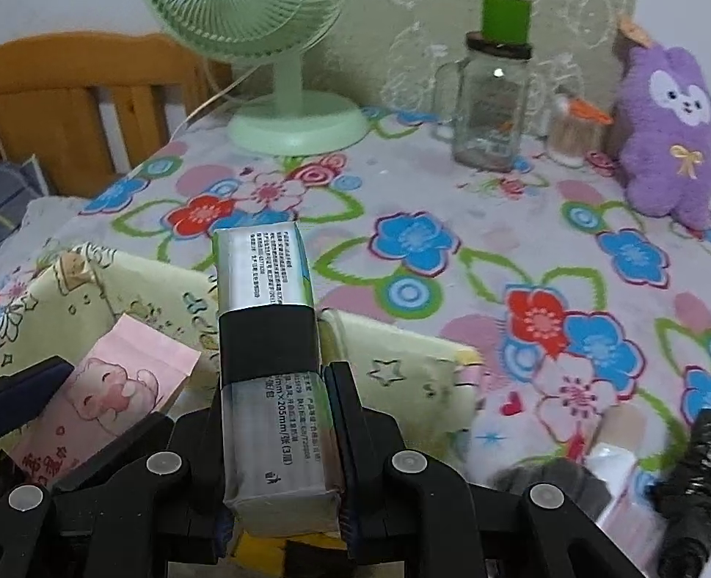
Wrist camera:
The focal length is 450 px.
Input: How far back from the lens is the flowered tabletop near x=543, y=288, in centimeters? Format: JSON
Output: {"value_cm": 33.4}
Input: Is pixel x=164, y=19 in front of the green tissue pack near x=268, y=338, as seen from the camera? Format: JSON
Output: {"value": false}
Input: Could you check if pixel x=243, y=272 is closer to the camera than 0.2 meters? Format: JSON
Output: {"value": true}
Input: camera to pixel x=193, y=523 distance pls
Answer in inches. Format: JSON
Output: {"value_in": 2.7}
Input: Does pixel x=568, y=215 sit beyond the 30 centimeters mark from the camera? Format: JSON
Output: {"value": true}
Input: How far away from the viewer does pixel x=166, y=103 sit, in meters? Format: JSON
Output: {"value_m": 0.664}
